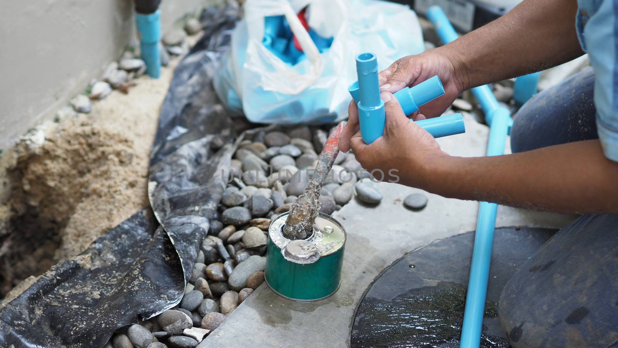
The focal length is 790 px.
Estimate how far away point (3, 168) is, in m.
1.238
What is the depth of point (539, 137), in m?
1.108
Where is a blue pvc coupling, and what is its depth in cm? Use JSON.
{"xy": [369, 98], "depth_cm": 84.3}
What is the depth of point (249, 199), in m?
1.166
